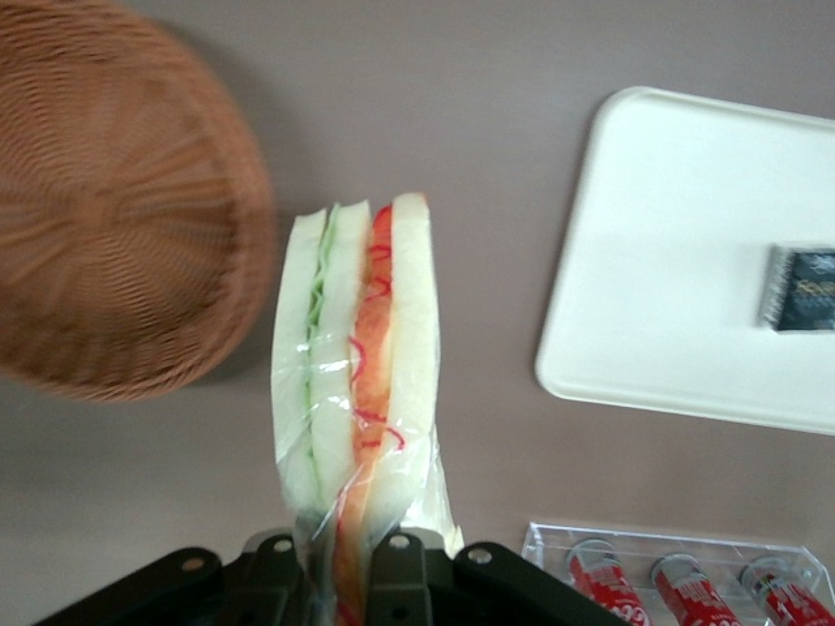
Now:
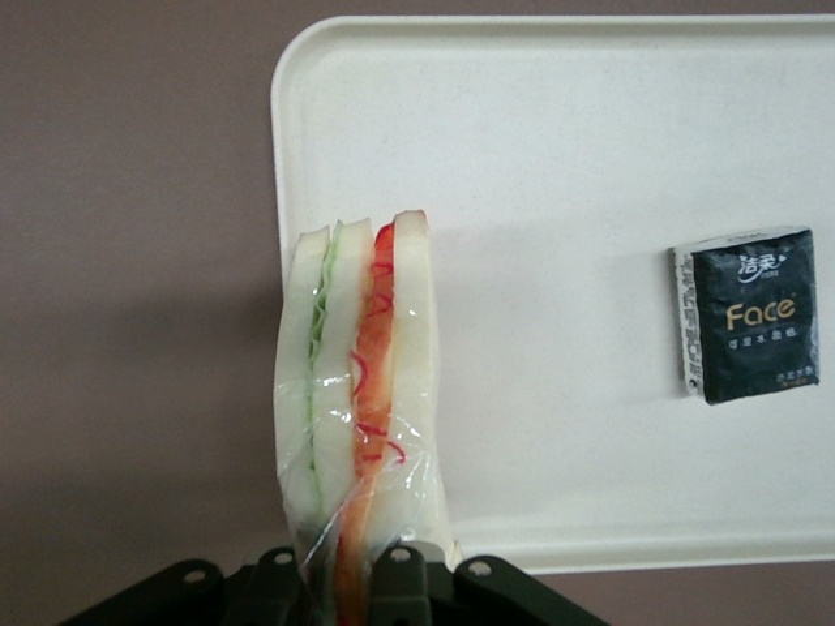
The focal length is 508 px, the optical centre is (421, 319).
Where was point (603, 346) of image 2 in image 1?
[724, 292]
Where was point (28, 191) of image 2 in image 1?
[437, 148]
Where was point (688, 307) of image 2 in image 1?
[782, 281]
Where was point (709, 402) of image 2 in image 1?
[777, 332]
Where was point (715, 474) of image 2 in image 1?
[763, 375]
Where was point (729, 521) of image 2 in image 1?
[763, 403]
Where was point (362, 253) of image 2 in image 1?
moved
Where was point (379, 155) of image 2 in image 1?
[636, 163]
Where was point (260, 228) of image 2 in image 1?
[558, 192]
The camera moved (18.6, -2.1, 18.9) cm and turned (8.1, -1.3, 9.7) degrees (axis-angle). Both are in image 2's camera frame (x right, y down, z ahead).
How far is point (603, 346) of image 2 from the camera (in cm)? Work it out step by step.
In image 1: (724, 292)
Lens distortion: small
Without the rotation = (724, 292) rotated by (-8.1, 1.3, -9.7) degrees = (735, 311)
Parallax in x = 735 - 603 = 132 px
Pixels from centre = 735 - 421 = 314 px
Depth = (focal length × move right - pixels from centre × move ahead) / parallax = (508 × 18.6 - 314 × 18.9) / 132 = (9448.8 - 5934.6) / 132 = 3514.2 / 132 = 26.6 cm
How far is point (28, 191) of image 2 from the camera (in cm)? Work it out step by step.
In image 1: (437, 148)
Lens distortion: small
Without the rotation = (437, 148) rotated by (-8.1, 1.3, -9.7) degrees = (426, 223)
Parallax in x = 426 - 28 = 398 px
Pixels from centre = 426 - 421 = 5 px
Depth = (focal length × move right - pixels from centre × move ahead) / parallax = (508 × 18.6 - 5 × 18.9) / 398 = (9448.8 - 94.5) / 398 = 9354.3 / 398 = 23.5 cm
